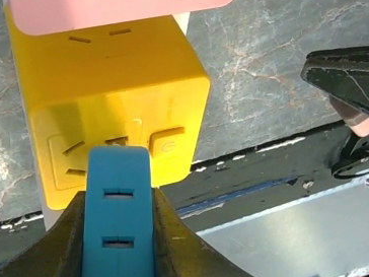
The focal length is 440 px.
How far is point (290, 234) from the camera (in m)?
0.543
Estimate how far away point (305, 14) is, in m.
0.259
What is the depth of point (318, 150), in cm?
39.4
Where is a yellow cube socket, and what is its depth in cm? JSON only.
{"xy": [114, 90], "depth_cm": 13.1}
